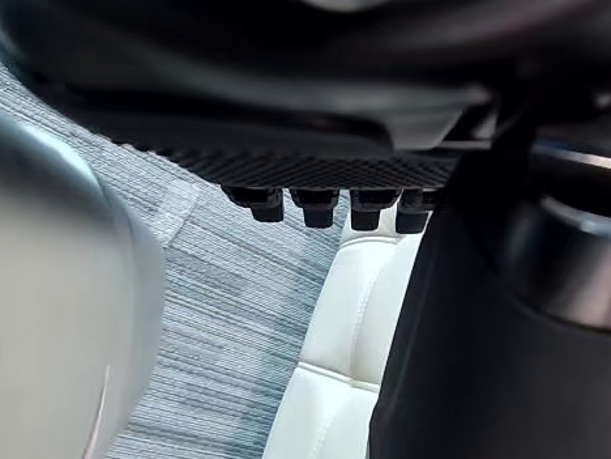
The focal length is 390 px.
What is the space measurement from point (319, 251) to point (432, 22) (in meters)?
0.65

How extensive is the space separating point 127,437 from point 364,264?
0.39 metres

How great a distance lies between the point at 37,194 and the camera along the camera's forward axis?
0.17 m

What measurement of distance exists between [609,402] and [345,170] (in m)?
0.05

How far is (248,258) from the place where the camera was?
63.4 cm

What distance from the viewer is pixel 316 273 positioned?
0.67 m

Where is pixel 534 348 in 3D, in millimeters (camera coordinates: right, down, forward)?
(27, 14, 42)

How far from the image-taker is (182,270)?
0.59 m

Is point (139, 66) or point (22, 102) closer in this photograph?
point (139, 66)

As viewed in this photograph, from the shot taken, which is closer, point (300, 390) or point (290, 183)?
point (290, 183)

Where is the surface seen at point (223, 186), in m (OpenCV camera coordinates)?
(-0.017, -0.009, 0.087)

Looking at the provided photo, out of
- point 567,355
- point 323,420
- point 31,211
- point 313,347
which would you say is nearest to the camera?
point 567,355

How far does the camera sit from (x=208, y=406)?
22.45 inches

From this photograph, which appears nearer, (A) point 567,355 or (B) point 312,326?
(A) point 567,355

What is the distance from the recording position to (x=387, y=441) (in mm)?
60

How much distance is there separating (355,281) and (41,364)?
15.30 inches

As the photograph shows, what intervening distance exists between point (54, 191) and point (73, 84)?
15.3cm

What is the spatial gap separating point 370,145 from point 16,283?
0.463ft

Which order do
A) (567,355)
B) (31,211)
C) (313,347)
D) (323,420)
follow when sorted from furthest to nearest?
(313,347) → (323,420) → (31,211) → (567,355)

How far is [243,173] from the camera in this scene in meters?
0.07

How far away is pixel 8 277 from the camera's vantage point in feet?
0.46

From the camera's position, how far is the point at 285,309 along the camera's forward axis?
0.64 meters

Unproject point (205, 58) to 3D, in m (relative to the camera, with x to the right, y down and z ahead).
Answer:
(-0.010, -0.018, 0.046)
